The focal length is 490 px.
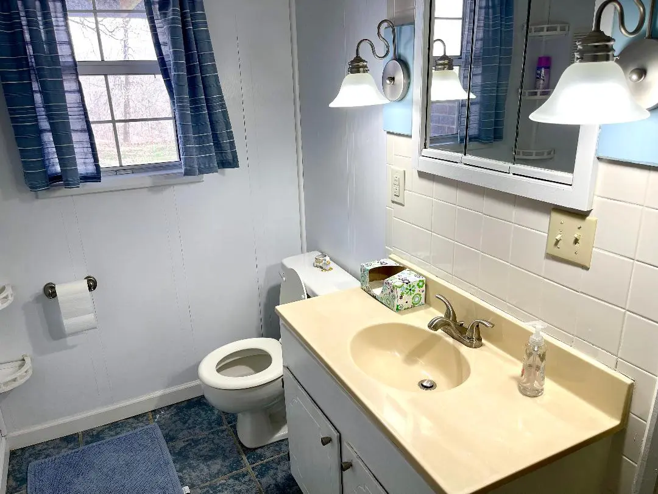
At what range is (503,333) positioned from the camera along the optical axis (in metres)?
1.37

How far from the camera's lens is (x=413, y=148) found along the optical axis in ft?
5.25

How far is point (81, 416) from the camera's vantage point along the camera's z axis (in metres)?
2.38

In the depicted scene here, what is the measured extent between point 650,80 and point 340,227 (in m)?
1.46

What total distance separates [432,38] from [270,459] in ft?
5.96

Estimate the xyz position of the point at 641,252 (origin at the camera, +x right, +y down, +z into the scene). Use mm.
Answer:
(646, 11, 1004)

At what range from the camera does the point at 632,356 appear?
1061 millimetres

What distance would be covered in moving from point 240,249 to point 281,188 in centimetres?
38

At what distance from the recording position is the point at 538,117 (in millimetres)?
871

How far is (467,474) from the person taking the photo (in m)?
0.95

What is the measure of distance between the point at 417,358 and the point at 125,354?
61.9 inches

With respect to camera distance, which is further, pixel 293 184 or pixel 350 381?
pixel 293 184

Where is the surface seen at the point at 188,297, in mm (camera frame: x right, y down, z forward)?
(-717, 260, 2482)

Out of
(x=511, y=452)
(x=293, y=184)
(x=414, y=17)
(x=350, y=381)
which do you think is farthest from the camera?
(x=293, y=184)

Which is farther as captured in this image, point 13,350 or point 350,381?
point 13,350

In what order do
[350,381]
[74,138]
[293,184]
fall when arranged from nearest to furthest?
1. [350,381]
2. [74,138]
3. [293,184]

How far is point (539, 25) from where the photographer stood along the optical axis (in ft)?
3.73

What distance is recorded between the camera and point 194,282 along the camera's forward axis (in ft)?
8.13

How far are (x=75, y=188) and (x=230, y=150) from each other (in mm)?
685

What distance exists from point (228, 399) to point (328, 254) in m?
0.83

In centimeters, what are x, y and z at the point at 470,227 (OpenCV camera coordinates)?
(42, -6, 145)

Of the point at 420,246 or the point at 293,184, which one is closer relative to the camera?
the point at 420,246

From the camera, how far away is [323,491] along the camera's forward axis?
1579 millimetres
